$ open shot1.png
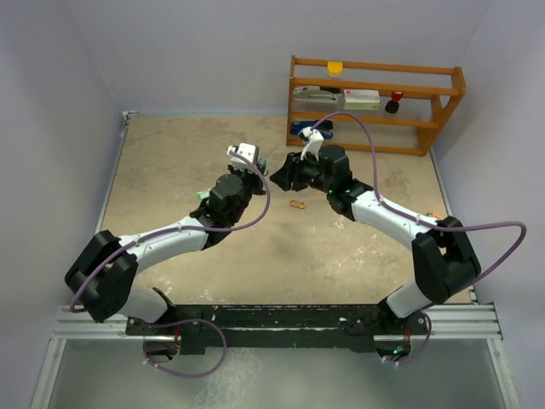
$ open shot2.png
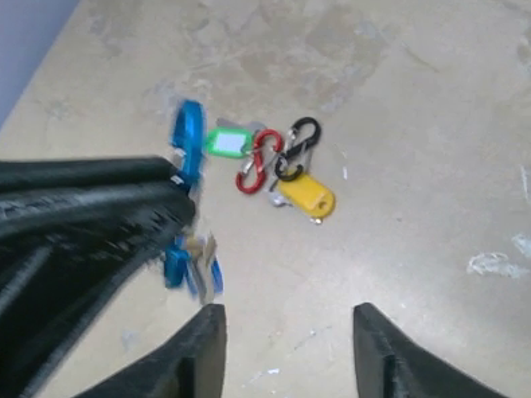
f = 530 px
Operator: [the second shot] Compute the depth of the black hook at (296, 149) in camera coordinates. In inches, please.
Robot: Around 14.8 inches.
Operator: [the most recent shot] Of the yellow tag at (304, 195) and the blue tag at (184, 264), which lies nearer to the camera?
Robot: The blue tag.
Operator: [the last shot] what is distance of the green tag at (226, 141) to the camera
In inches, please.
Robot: Around 16.4 inches.
